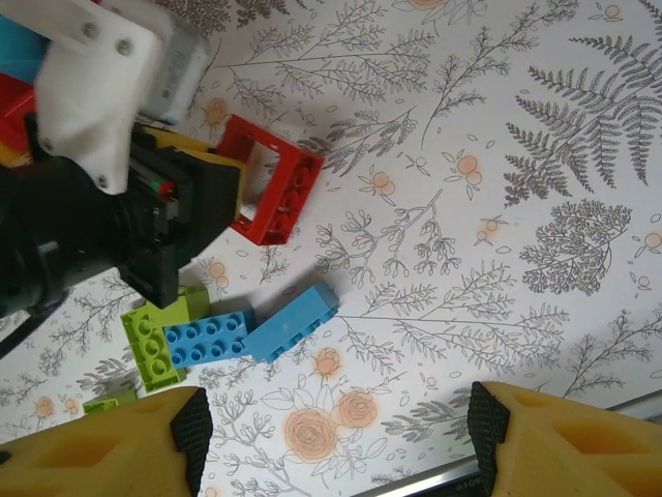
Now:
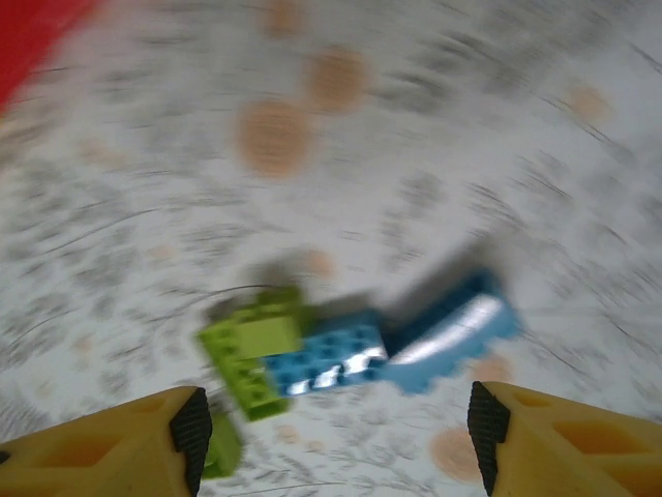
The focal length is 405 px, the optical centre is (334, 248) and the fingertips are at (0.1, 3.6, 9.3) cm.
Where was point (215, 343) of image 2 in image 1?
[136, 326]
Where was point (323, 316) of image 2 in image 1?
[216, 312]
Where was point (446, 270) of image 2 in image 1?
[300, 282]
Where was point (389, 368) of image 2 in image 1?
[249, 346]
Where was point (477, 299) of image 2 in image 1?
[314, 300]
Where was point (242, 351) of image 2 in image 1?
[154, 333]
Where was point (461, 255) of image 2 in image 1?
[310, 272]
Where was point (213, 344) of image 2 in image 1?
[134, 327]
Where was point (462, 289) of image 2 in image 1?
[306, 293]
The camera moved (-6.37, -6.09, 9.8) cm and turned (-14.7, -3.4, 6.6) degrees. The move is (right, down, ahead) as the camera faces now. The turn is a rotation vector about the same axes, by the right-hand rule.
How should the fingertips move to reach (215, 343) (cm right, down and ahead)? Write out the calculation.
Match in image 1: (136, 326)
Lens distortion: small
With the camera's turn undone = (136, 326) rotated by (14.7, 3.4, -6.6) degrees = (173, 240)
Disparity in y = 240 - 343 = -103 px
Pixels from centre = 240 - 248 = -8 px
Depth = (focal length × move down - pixels from centre × move ahead) / disparity = (405 × (-6.09) - (-8) × 9.8) / (-103) = (-2466.45 - (-78.4)) / (-103) = -2388.05 / (-103) = 23.2 cm
Right of the camera = (x - centre x) × depth / focal length = (215 - 334) × 23.2 / 405 = -6.8 cm
Down from the camera = (y - centre y) × depth / focal length = (343 - 248) × 23.2 / 405 = 5.4 cm
From the fingertips = (right, down, depth) - fingertips = (-6.8, 5.4, 23.2) - (0.1, 3.6, 9.3) = (-6.9, 1.8, 13.9) cm
Between the fingers? no
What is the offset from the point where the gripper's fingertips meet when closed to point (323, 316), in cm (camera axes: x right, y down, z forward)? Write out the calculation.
Match in image 1: (216, 312)
Lens distortion: small
With the camera's turn undone = (216, 312) rotated by (14.7, 3.4, -6.6) degrees = (245, 219)
Disparity in y = 219 - 316 = -97 px
Pixels from centre = 219 - 248 = -29 px
Depth = (focal length × move down - pixels from centre × move ahead) / disparity = (405 × (-6.09) - (-29) × 9.8) / (-97) = (-2466.45 - (-284.2)) / (-97) = -2182.25 / (-97) = 22.5 cm
Right of the camera = (x - centre x) × depth / focal length = (323 - 334) × 22.5 / 405 = -0.6 cm
Down from the camera = (y - centre y) × depth / focal length = (316 - 248) × 22.5 / 405 = 3.8 cm
From the fingertips = (right, down, depth) - fingertips = (-0.6, 3.8, 22.5) - (0.1, 3.6, 9.3) = (-0.7, 0.2, 13.2) cm
Between the fingers? no
